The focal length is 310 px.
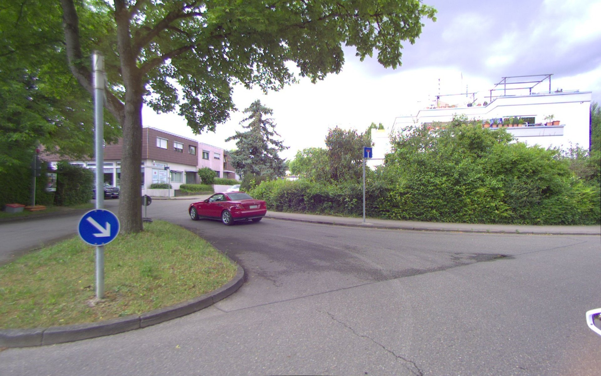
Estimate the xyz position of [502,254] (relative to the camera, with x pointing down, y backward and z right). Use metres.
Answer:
(1.41, -7.08, 4.60)

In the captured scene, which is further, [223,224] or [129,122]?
[223,224]

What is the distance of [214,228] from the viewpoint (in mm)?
10605

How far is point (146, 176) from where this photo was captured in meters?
32.8

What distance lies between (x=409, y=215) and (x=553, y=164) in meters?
7.46

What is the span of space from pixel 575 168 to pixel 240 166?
19.6m

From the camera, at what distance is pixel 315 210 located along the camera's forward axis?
609 inches

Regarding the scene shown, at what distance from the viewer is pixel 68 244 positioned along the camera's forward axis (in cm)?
628

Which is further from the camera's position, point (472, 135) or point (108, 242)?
point (472, 135)

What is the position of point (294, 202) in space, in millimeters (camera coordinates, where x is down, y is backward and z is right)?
(635, -16264, -425)

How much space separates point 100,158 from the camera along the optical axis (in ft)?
111

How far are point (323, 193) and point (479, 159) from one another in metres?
7.09

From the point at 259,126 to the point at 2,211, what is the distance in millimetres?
15536

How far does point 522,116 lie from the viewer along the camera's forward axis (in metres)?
25.9

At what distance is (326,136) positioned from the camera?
17.1 m

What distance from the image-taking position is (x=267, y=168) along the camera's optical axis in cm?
2292

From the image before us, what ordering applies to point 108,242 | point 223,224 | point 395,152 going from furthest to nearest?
point 395,152 → point 223,224 → point 108,242

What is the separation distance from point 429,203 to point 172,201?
18.5m

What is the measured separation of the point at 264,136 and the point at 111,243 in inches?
795

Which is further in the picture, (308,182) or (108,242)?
(308,182)

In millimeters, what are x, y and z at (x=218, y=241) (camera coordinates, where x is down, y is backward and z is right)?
(1323, -8342, -2295)

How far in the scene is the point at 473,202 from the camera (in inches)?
510

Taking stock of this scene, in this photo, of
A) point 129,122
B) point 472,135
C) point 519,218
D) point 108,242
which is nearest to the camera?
point 108,242
